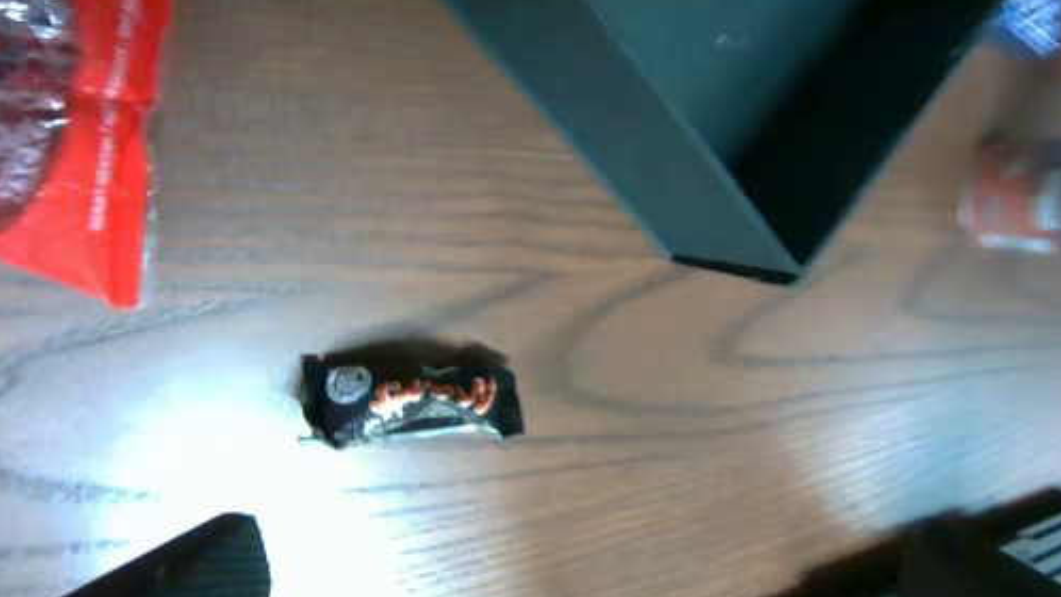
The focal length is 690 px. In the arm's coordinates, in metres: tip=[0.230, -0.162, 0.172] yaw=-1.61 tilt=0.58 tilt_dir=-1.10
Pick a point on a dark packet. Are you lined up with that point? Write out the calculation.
Dark packet: at (376, 399)
Where the gripper would land: (326, 318)
Error right in the image ≈ 0.011 m
Error up in the image ≈ -0.026 m
Image right, in the arm's axes = (cos(yaw), sin(yaw)) = (cos(-1.61), sin(-1.61)) = (-0.039, -0.999)
Image up, in the arm's axes = (-sin(yaw), cos(yaw)) = (0.999, -0.039)
Move = error right × image right + error up × image up = 0.011 × (-0.039, -0.999) + (-0.026) × (0.999, -0.039) = (-0.026, -0.010) m
Goal = tip + move = (0.230, -0.162) + (-0.026, -0.010) = (0.204, -0.172) m
Distance to move = √((-0.026)² + (-0.010)²) = 0.028 m
Lined up (within 0.02 m)? 0.028 ≥ 0.02, so no
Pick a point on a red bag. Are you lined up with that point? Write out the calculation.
Red bag: at (30, 1)
Where the gripper would land: (326, 318)
Error right in the image ≈ -0.072 m
Error up in the image ≈ 0.093 m
Image right, in the arm's axes = (cos(yaw), sin(yaw)) = (cos(-1.61), sin(-1.61)) = (-0.039, -0.999)
Image up, in the arm's axes = (-sin(yaw), cos(yaw)) = (0.999, -0.039)
Move = error right × image right + error up × image up = -0.072 × (-0.039, -0.999) + 0.093 × (0.999, -0.039) = (0.096, 0.068) m
Goal = tip + move = (0.230, -0.162) + (0.096, 0.068) = (0.326, -0.094) m
Distance to move = √(0.096² + 0.068²) = 0.118 m
Lined up (within 0.02 m)? 0.118 ≥ 0.02, so no
